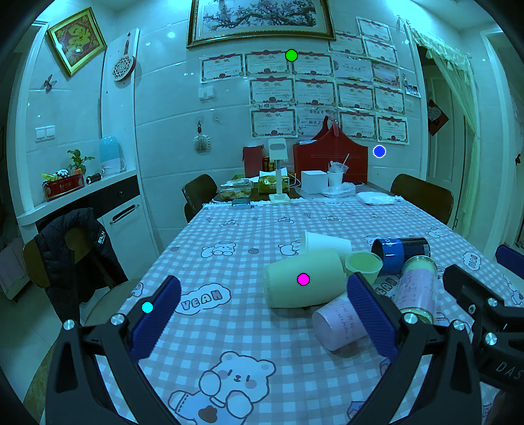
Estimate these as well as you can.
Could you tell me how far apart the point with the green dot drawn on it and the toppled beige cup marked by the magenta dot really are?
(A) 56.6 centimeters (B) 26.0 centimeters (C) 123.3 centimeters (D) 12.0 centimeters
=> C
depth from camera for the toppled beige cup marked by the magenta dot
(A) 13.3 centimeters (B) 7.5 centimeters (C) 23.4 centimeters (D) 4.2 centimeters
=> C
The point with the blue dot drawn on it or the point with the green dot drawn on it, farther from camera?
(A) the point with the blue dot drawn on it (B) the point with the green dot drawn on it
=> A
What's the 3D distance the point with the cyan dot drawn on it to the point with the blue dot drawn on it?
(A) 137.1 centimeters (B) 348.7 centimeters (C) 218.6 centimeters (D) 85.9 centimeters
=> A
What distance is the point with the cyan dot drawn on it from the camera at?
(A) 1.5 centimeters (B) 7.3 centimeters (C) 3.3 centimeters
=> B
